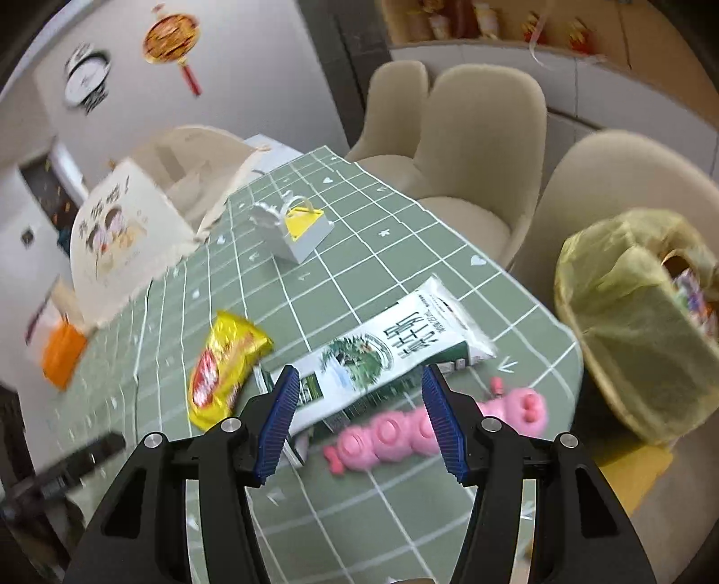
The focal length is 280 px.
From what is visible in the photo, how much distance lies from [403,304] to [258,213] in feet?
0.61

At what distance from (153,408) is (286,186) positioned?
1.354 feet

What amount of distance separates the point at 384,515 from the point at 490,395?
11.0 centimetres

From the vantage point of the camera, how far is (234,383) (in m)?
0.22

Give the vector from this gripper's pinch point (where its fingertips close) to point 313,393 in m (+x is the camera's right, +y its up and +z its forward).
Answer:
(-0.032, -0.024, 0.045)

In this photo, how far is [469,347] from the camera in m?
0.17

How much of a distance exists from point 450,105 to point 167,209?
2.545 feet

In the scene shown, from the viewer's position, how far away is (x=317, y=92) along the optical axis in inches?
60.12

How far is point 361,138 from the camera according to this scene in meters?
1.17

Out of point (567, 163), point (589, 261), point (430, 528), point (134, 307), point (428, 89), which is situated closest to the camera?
point (430, 528)

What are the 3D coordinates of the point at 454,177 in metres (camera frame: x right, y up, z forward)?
(0.306, 0.402, 0.802)

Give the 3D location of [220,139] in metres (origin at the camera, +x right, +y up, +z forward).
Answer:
(-0.382, 0.442, 0.591)

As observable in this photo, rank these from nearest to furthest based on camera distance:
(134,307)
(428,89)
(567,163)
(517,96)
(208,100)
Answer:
1. (567,163)
2. (134,307)
3. (517,96)
4. (428,89)
5. (208,100)

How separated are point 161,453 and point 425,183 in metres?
0.97

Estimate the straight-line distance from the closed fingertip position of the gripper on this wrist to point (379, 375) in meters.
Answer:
0.04

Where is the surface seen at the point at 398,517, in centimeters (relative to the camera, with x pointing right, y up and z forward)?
(2.4, -14.0, 13.9)

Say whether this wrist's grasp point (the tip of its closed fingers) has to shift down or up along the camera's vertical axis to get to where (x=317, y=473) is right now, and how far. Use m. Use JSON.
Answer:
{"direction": "down", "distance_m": 0.086}

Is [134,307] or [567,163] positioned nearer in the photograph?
[567,163]

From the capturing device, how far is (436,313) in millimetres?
191

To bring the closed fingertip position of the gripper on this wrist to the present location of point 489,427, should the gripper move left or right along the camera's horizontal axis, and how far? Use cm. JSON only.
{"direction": "right", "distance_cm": 3.7}

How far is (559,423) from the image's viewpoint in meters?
0.14

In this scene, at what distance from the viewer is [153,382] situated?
0.26 metres

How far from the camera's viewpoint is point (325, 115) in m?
1.68

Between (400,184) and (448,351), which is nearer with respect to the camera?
(448,351)

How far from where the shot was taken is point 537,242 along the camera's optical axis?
298 mm

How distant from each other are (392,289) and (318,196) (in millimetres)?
227

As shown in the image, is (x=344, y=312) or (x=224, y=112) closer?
(x=344, y=312)
